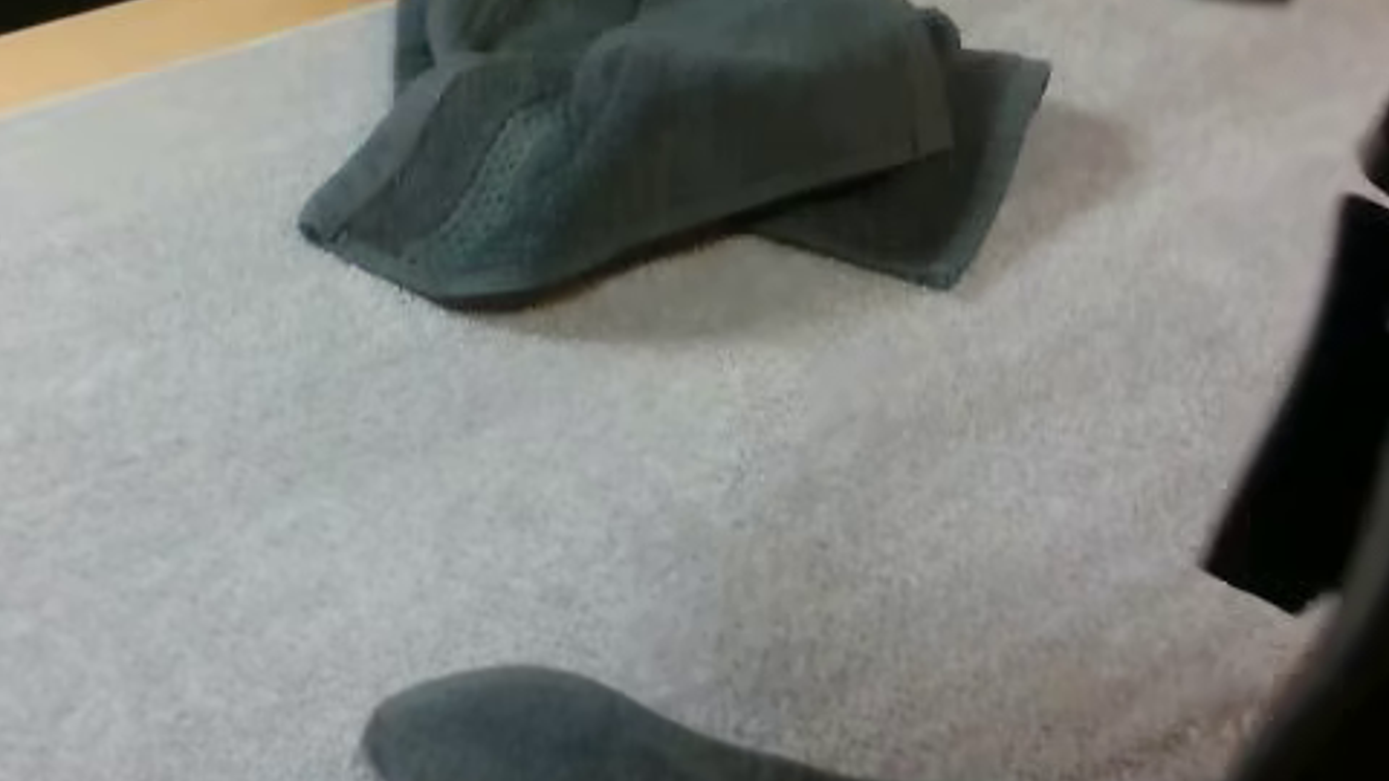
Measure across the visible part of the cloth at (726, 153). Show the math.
Real size ≈ 24.3 cm
Endpoints: (397, 43), (978, 239)
Size in the image = √((978 − 397)² + (239 − 43)²) = 613 px
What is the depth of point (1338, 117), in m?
0.70
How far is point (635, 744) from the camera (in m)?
0.47
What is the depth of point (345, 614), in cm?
51.5
